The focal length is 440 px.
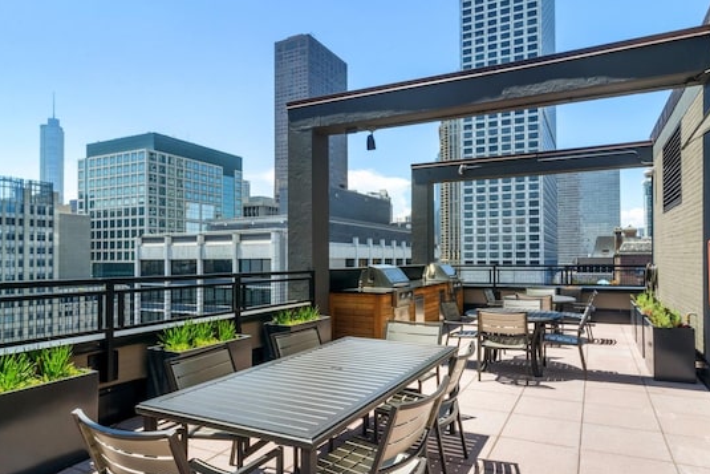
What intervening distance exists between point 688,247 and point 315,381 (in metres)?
5.09

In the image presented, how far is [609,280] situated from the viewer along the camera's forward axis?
11.0 m

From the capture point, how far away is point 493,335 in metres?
5.12

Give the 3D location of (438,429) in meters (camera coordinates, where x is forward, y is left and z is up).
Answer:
(2.34, -0.46, -1.05)

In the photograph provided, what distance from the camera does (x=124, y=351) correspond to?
3.60 m

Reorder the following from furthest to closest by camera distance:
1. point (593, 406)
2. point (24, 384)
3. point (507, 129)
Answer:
1. point (507, 129)
2. point (593, 406)
3. point (24, 384)

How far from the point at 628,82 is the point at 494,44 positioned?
73.0 meters

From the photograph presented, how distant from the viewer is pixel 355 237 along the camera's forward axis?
6786 centimetres

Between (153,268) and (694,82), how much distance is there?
73.9 m

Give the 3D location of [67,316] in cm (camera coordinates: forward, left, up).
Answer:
(414, 264, -74)

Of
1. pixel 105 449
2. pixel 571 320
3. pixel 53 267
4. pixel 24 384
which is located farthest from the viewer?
pixel 53 267

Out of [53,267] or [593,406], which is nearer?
[593,406]

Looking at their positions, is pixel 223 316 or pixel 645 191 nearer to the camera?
pixel 223 316

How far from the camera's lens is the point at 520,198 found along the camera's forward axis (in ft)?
191

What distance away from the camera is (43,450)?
8.60ft

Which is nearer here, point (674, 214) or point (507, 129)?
point (674, 214)

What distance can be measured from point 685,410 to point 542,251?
6101 cm

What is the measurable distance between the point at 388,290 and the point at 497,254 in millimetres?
59503

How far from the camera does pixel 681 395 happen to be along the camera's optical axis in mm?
3941

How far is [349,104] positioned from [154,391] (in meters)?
4.21

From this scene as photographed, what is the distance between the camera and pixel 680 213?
5.62 meters

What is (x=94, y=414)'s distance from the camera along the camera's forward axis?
2.94 metres

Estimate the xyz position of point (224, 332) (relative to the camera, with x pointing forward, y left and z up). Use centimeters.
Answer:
(420, 123, -91)
